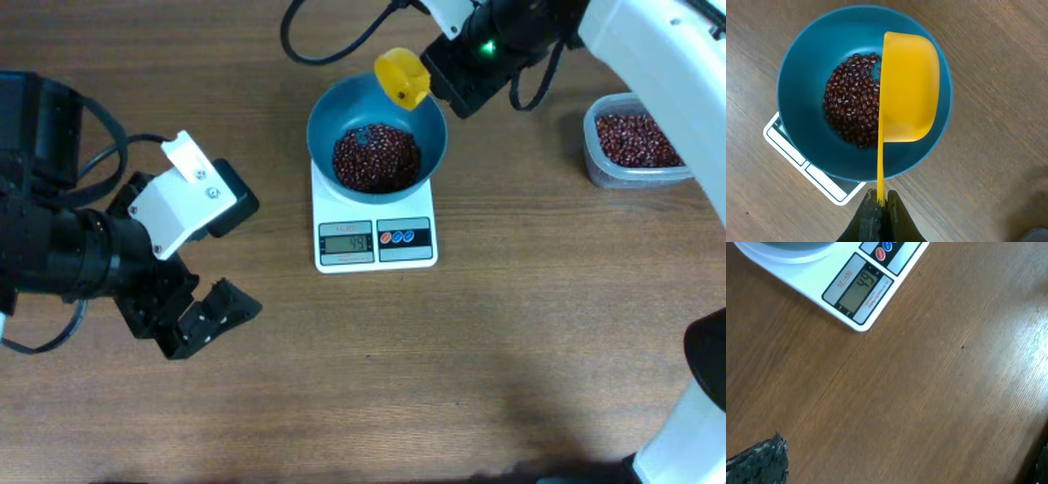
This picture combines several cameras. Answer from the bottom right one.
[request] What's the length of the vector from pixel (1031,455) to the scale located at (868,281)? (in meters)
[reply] 0.292
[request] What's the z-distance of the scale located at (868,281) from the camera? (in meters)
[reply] 0.319
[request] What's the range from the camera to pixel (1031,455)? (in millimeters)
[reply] 322
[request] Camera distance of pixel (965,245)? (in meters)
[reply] 0.348
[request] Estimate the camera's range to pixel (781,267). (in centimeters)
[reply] 31.2
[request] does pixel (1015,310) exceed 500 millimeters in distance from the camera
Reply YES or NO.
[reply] NO
